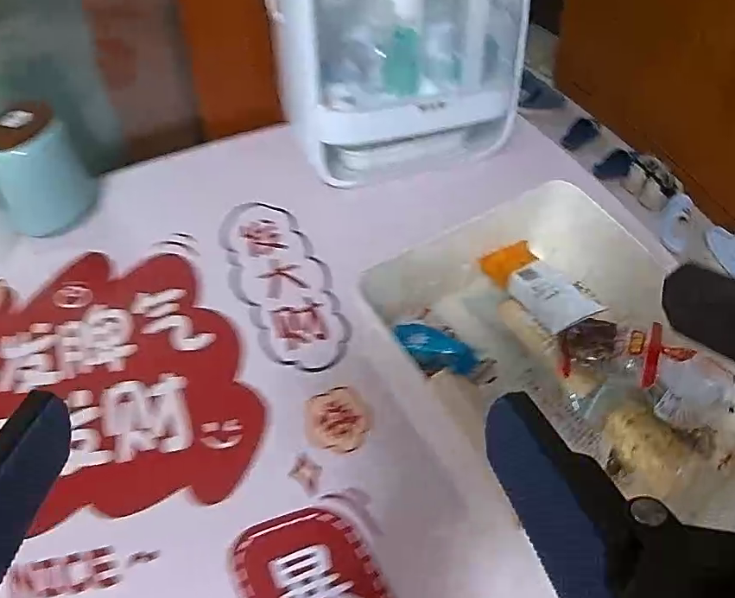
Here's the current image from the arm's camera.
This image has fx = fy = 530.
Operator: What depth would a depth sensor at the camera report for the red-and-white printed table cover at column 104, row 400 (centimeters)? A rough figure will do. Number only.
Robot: 41
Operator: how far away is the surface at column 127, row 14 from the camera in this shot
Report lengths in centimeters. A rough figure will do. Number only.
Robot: 51
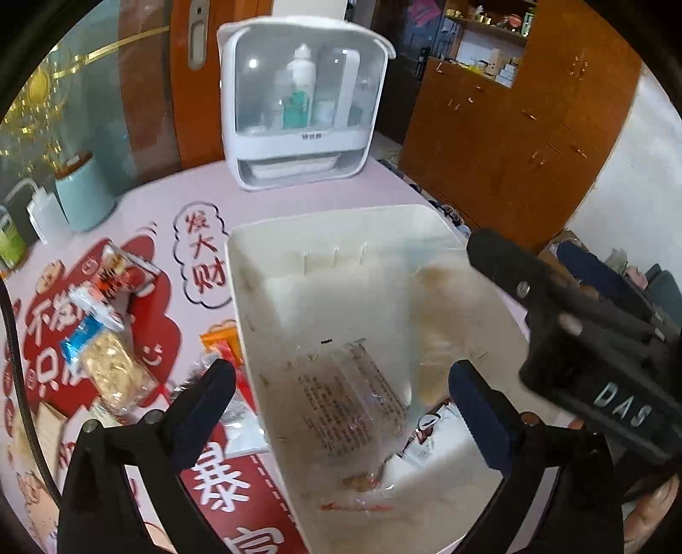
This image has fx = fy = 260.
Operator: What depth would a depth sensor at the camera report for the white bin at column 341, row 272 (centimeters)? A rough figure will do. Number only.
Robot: 33
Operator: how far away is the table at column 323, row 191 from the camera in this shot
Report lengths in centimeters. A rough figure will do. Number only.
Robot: 44
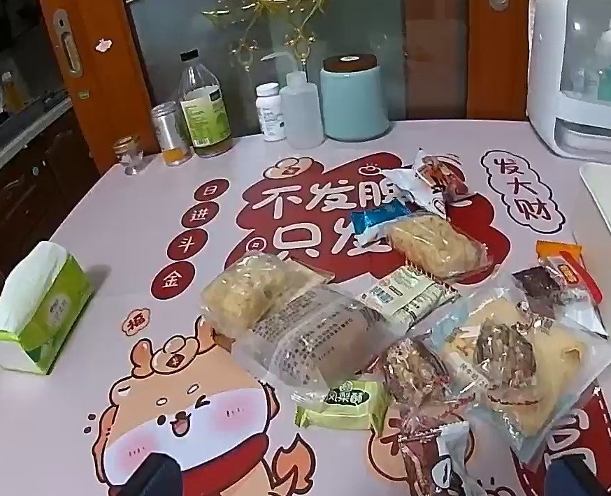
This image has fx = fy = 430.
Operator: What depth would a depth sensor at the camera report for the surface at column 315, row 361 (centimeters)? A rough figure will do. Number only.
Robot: 31
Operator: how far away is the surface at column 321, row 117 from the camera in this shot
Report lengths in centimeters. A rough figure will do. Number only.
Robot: 70
